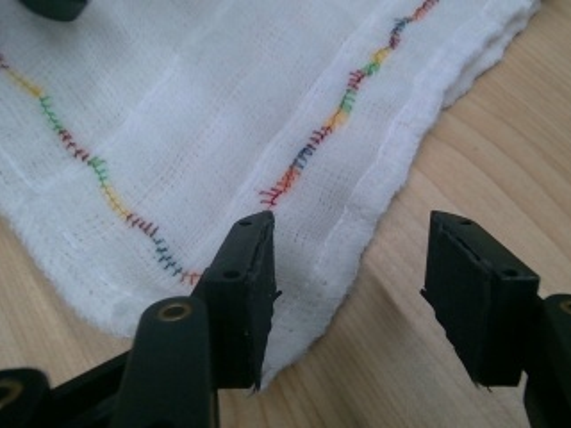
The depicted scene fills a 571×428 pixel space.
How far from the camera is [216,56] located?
0.477 feet

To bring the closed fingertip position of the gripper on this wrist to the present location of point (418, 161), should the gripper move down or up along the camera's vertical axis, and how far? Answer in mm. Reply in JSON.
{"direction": "up", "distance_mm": 26}

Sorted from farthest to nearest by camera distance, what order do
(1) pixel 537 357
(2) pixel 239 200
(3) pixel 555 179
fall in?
(3) pixel 555 179
(2) pixel 239 200
(1) pixel 537 357

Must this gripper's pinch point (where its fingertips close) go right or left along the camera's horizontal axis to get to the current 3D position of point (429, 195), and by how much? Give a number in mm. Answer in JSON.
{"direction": "right", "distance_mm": 32}

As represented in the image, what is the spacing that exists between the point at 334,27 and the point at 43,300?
0.451 feet

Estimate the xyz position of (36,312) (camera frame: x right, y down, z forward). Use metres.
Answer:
(-0.070, 0.028, 0.115)

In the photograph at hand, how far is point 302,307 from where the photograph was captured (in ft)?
0.317

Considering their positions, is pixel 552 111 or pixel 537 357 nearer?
pixel 537 357

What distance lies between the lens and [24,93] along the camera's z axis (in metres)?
0.121

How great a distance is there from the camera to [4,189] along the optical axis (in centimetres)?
10.6

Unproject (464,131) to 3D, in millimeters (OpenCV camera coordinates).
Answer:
(70, -32, 145)

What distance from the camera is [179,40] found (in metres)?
0.147

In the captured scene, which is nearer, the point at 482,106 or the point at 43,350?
the point at 43,350

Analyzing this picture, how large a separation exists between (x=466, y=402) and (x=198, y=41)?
0.495ft

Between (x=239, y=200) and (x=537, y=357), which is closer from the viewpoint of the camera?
(x=537, y=357)

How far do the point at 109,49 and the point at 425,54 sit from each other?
0.392ft

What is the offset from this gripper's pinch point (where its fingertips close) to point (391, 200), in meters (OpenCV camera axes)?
(0.018, -0.011, 0.018)

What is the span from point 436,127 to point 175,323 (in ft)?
0.403

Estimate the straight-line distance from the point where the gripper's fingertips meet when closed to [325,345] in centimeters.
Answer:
3.2

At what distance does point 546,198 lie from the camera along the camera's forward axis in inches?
5.28

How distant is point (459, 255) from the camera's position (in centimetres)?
7.7

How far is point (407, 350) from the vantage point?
0.113 meters

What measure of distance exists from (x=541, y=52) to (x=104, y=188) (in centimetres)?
18.5

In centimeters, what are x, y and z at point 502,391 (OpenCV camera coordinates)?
(6.4, 5.2, 10.8)

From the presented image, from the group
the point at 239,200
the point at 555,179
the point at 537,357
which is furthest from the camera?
the point at 555,179

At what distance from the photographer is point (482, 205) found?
0.132 m

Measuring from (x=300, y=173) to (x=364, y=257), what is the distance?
0.109ft
